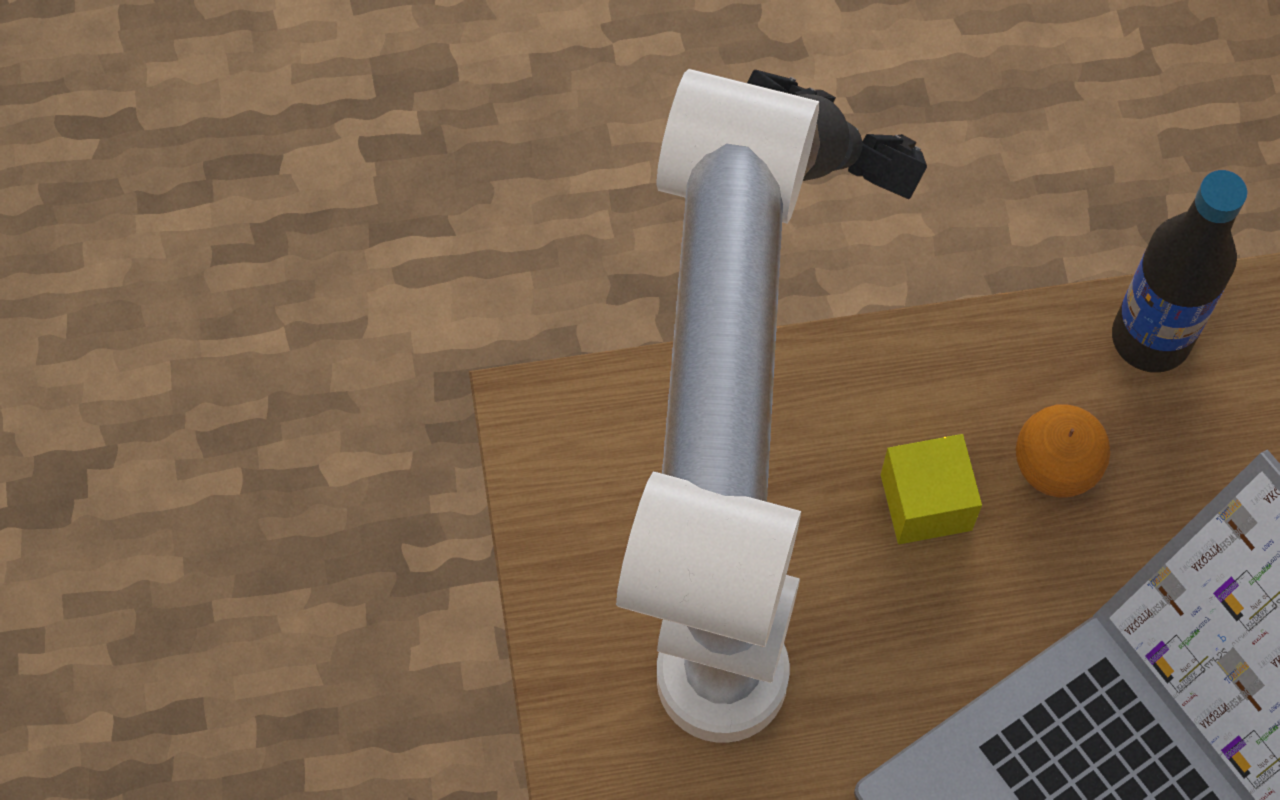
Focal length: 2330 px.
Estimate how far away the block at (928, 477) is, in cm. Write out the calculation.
Actual size ≈ 7.0 cm
Opposite edges: (922, 441), (939, 536)
Apparent size = √((939 - 922)² + (536 - 441)²) = 97 px
Depth = focal length × actual size / apparent size = 2330 × 7.0 / 97 = 168.1 cm
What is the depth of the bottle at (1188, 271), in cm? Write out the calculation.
Actual size ≈ 5.9 cm
Opposite edges: (1145, 250), (1223, 289)
Apparent size = √((1223 - 1145)² + (289 - 250)²) = 87 px
Depth = focal length × actual size / apparent size = 2330 × 5.9 / 87 = 158.0 cm
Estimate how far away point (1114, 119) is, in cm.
265.1
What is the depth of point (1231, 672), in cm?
154.9
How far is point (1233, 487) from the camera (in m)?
1.509
